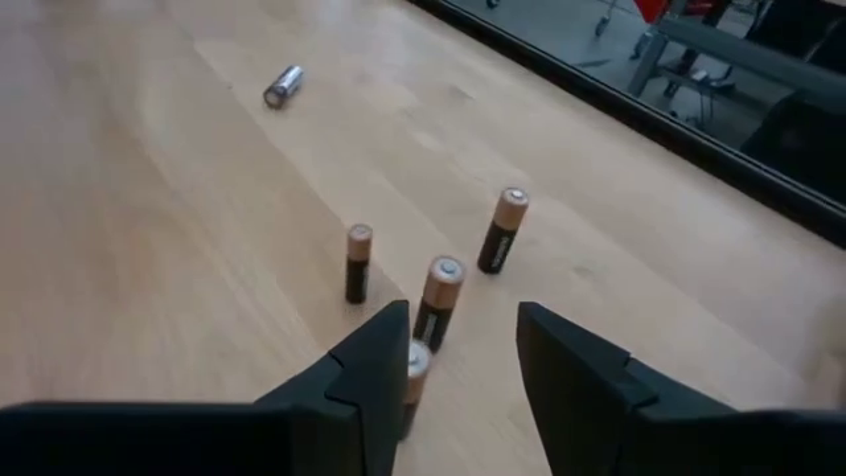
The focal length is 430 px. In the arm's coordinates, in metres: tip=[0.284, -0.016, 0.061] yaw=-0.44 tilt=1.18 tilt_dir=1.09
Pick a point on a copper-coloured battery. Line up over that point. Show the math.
Copper-coloured battery: at (360, 236)
Where the gripper would land: (435, 434)
Error right in the picture ≈ -0.034 m
Error up in the picture ≈ 0.058 m
Picture right, in the arm's axes = (cos(yaw), sin(yaw)) = (cos(-0.44), sin(-0.44)) = (0.905, -0.426)
Picture up, in the arm's axes = (-sin(yaw), cos(yaw)) = (0.426, 0.905)
Move = error right * picture right + error up * picture up = -0.034 * (0.905, -0.426) + 0.058 * (0.426, 0.905) = (-0.006, 0.067) m
Goal = tip + move = (0.284, -0.016) + (-0.006, 0.067) = (0.278, 0.051) m
Distance to move = sqrt((-0.006)^2 + 0.067^2) = 0.067 m
Lined up already (within 0.02 m)? 0.067 >= 0.02, so no
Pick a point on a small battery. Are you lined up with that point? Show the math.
Small battery: at (512, 204)
Where the gripper would land: (435, 434)
Error right in the picture ≈ 0.030 m
Error up in the picture ≈ 0.086 m
Picture right, in the arm's axes = (cos(yaw), sin(yaw)) = (cos(-0.44), sin(-0.44)) = (0.905, -0.426)
Picture up, in the arm's axes = (-sin(yaw), cos(yaw)) = (0.426, 0.905)
Move = error right * picture right + error up * picture up = 0.030 * (0.905, -0.426) + 0.086 * (0.426, 0.905) = (0.064, 0.065) m
Goal = tip + move = (0.284, -0.016) + (0.064, 0.065) = (0.348, 0.049) m
Distance to move = sqrt(0.064^2 + 0.065^2) = 0.091 m
Lined up (within 0.02 m)? 0.091 >= 0.02, so no
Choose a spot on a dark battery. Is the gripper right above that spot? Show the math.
Dark battery: at (283, 87)
Where the gripper would land: (435, 434)
Error right in the picture ≈ -0.111 m
Error up in the picture ≈ 0.235 m
Picture right, in the arm's axes = (cos(yaw), sin(yaw)) = (cos(-0.44), sin(-0.44)) = (0.905, -0.426)
Picture up, in the arm's axes = (-sin(yaw), cos(yaw)) = (0.426, 0.905)
Move = error right * picture right + error up * picture up = -0.111 * (0.905, -0.426) + 0.235 * (0.426, 0.905) = (0.000, 0.260) m
Goal = tip + move = (0.284, -0.016) + (0.000, 0.260) = (0.284, 0.244) m
Distance to move = sqrt(0.000^2 + 0.260^2) = 0.260 m
Lined up (within 0.02 m)? 0.260 >= 0.02, so no
